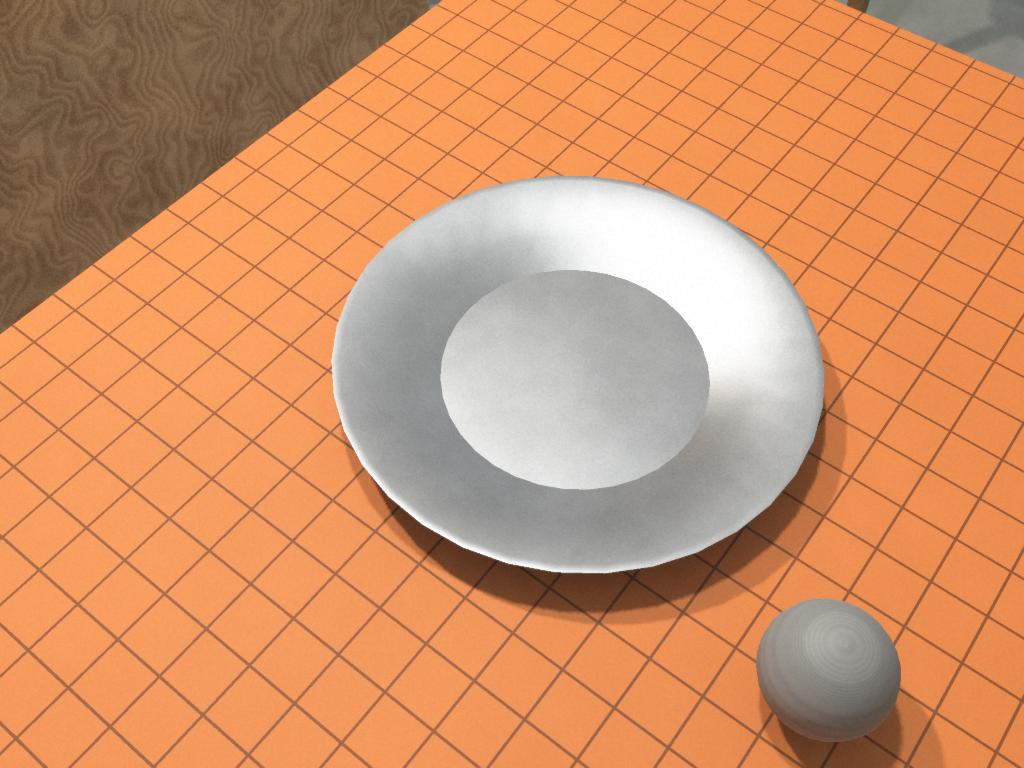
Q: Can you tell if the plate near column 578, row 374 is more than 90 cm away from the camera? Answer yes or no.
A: no
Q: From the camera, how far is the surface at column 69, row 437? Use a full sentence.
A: The surface at column 69, row 437 sits 39.8 cm from the camera.
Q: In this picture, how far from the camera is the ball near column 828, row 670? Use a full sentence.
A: As far as I can tell, the ball near column 828, row 670 is 30.5 cm from the camera.
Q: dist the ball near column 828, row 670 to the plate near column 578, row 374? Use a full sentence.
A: The Euclidean distance from the ball near column 828, row 670 to the plate near column 578, row 374 measures 15.1 cm.
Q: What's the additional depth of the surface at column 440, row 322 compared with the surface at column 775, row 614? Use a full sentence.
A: Taking the surface at column 775, row 614 as the reference, the surface at column 440, row 322 is farther away by 6.4 cm.
